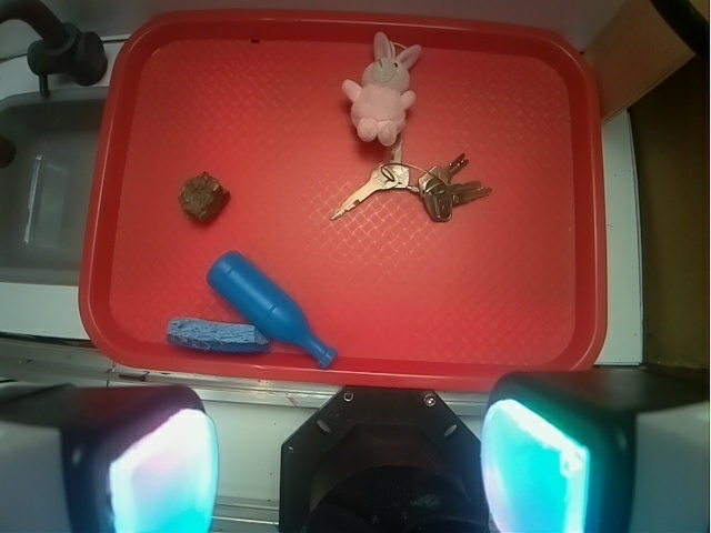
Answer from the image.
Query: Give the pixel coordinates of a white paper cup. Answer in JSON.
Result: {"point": null}
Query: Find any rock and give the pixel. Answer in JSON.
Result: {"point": [202, 198]}
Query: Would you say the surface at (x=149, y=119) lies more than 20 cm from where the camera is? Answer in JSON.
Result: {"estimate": true}
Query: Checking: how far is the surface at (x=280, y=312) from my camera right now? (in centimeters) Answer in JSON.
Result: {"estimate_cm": 27.0}
